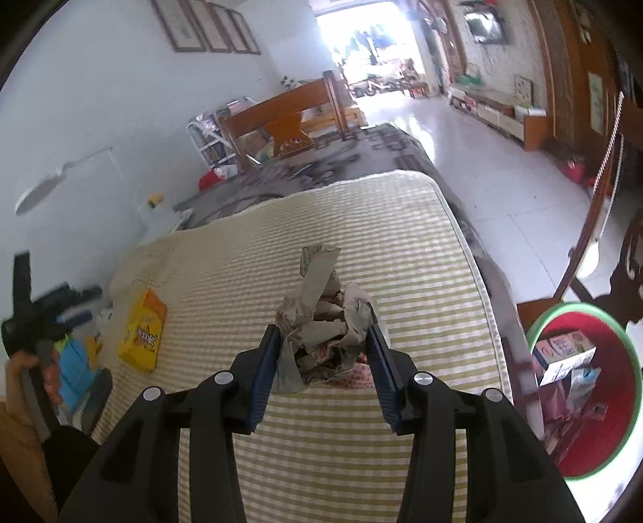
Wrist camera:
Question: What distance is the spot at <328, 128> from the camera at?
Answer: 188.6 cm.

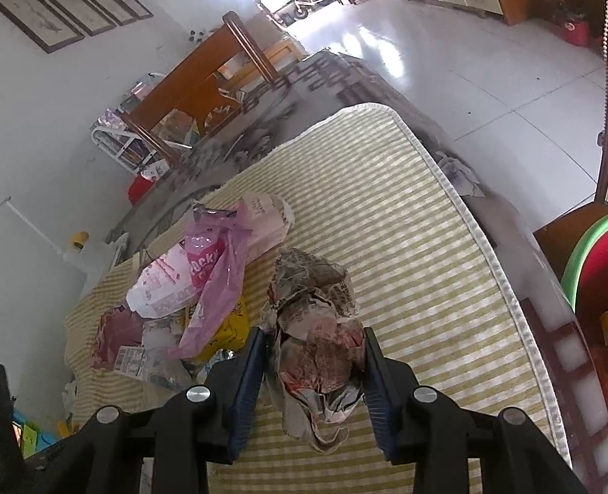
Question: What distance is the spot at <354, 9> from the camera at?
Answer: 340.8 cm.

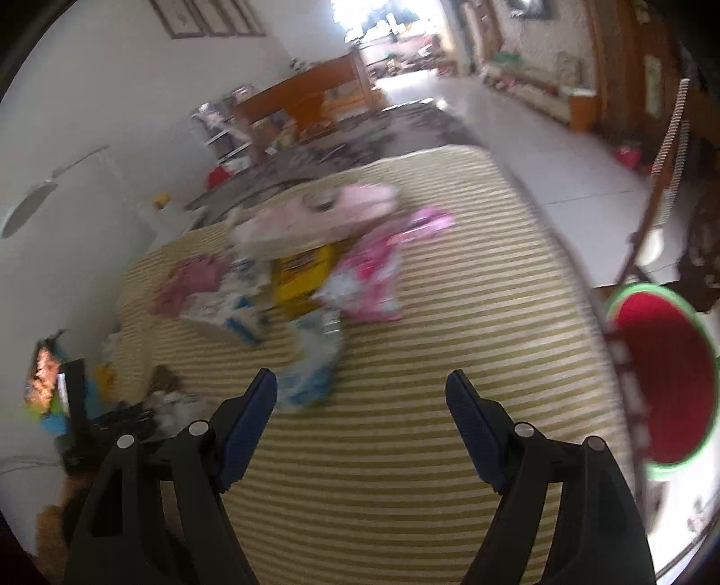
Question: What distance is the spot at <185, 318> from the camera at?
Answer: 27.0 cm.

